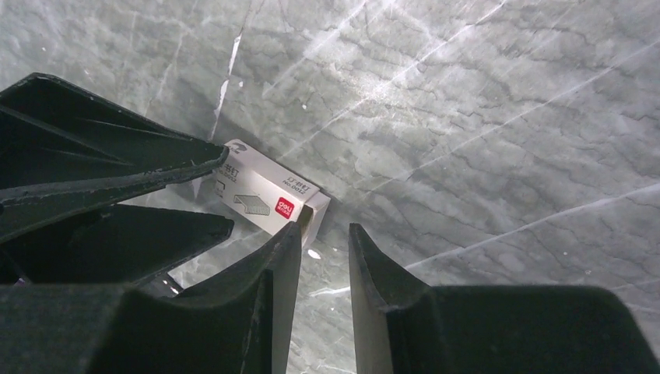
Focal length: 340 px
Q: Need the farther of the surface at <583, 194> and the box at <268, 196> from the camera.
A: The box at <268, 196>.
Q: Which is closer: the surface at <216, 74>, the surface at <434, 135>?
A: The surface at <434, 135>.
Q: Tell me if the surface at <307, 51> is farther away than the surface at <259, 149>. Return a boolean.
A: False
Q: Does the surface at <432, 159> appear closer to the camera than the surface at <605, 149> in this picture? Return a boolean.
A: False
Q: Estimate how far the box at <268, 196> lies from the surface at <605, 149> in the physical scene.
A: 13.1 centimeters.
